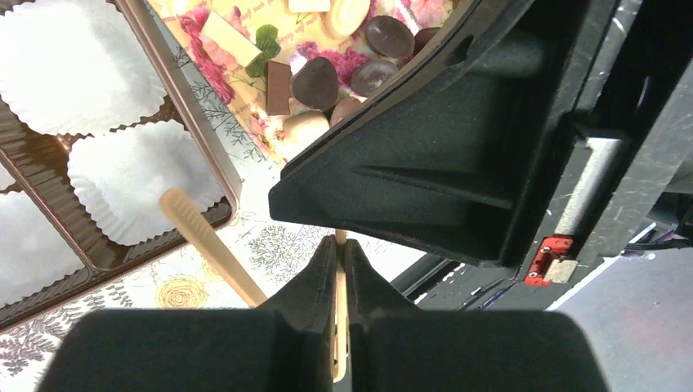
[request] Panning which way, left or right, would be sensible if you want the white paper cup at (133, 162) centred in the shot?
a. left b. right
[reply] a. left
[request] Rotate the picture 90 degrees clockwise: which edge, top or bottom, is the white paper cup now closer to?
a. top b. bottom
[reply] a. top
